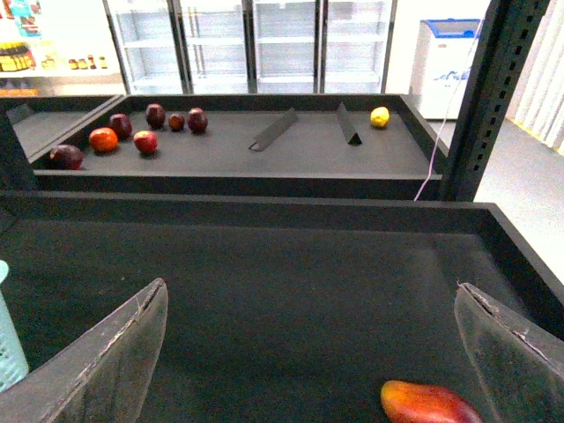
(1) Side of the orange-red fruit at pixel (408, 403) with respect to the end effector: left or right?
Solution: right
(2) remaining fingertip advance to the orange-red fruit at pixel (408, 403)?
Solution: 185 millimeters
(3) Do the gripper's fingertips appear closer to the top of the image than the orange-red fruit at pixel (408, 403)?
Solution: yes
